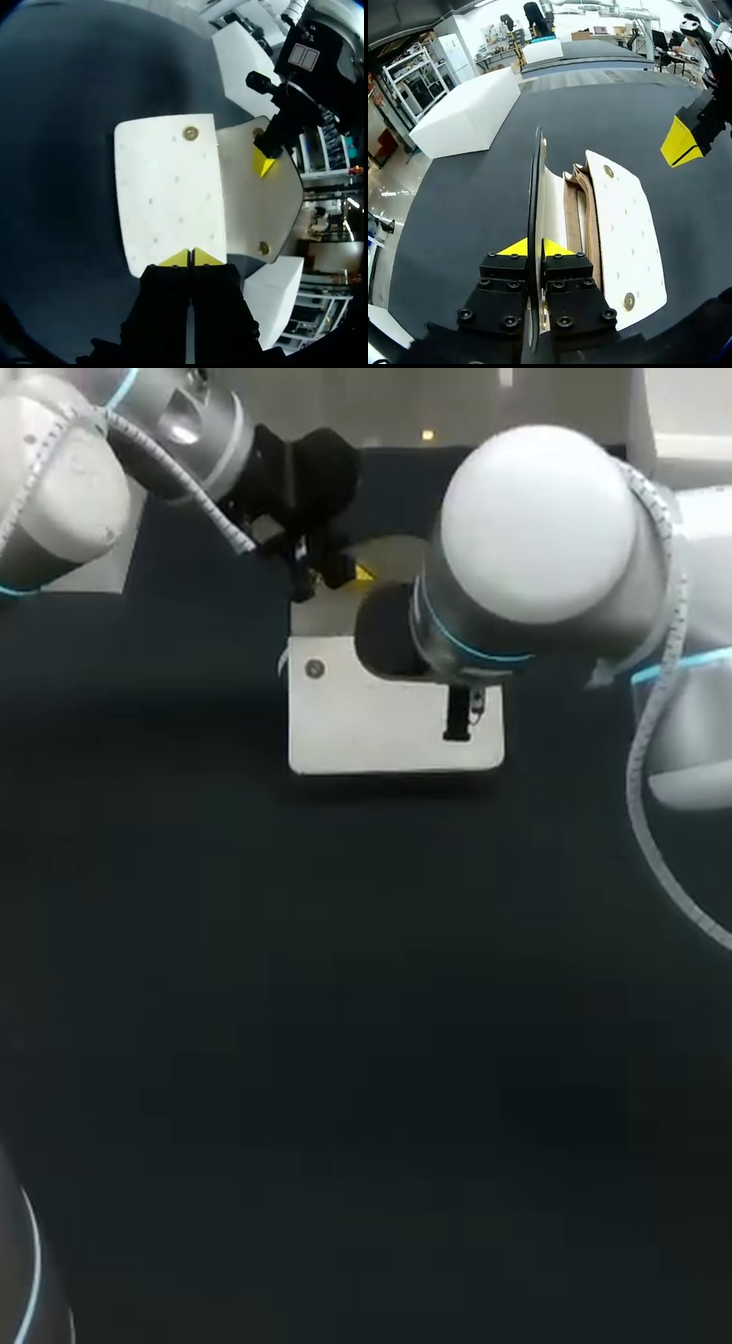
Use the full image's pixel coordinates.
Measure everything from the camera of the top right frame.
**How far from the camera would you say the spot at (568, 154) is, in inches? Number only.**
14.7

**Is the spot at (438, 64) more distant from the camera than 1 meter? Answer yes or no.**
yes

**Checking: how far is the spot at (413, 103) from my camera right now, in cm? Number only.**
191.8

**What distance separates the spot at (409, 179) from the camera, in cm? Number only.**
201.6

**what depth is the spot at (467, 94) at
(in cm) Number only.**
43.4

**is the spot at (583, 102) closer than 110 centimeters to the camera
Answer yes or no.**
yes

